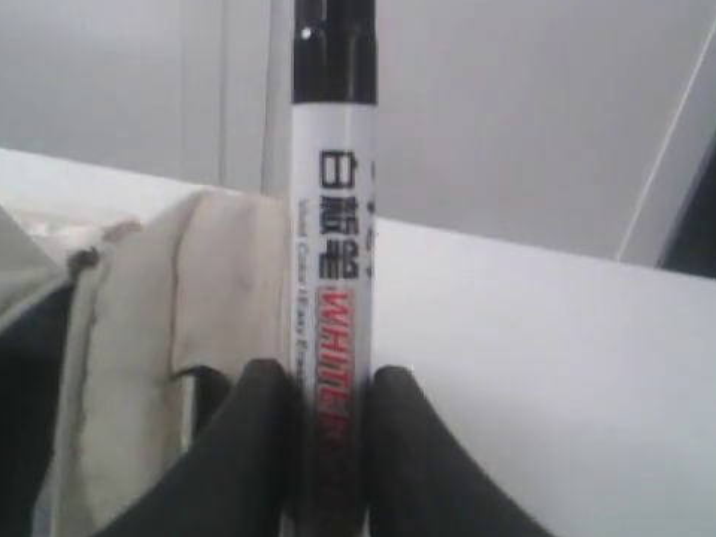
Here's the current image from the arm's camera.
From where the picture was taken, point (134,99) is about 962 mm away.
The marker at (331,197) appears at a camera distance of 105 mm.
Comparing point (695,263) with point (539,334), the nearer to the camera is point (539,334).
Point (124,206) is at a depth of 544 mm.
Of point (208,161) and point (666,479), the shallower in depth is point (666,479).
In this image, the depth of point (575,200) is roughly 985 mm.
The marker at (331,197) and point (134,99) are 932 mm apart.
